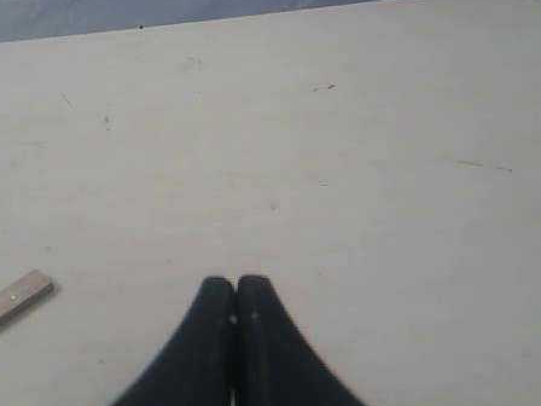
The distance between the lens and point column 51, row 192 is 43.1cm.
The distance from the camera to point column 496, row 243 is 37.6cm.
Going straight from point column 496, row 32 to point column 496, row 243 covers 30.8cm.
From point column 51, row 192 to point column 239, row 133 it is 15.3cm.
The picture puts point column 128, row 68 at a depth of 57.9cm.
